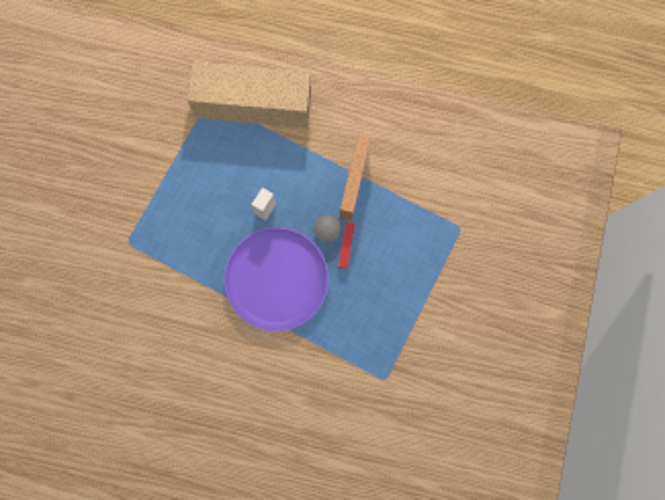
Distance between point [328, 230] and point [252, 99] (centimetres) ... 20.4 centimetres
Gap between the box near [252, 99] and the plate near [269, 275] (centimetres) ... 15.0 centimetres
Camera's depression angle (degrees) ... 82 degrees
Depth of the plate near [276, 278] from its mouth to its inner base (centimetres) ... 1.3 centimetres
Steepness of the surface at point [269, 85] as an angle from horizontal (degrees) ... 0 degrees
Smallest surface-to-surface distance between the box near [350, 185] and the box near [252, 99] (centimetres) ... 7.4 centimetres
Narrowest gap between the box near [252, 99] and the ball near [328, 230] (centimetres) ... 13.3 centimetres
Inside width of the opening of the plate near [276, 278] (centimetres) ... 13.7 centimetres
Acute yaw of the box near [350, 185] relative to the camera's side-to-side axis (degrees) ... 77 degrees
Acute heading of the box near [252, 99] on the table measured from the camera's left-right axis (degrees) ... 5 degrees
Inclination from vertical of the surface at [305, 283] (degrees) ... 90 degrees
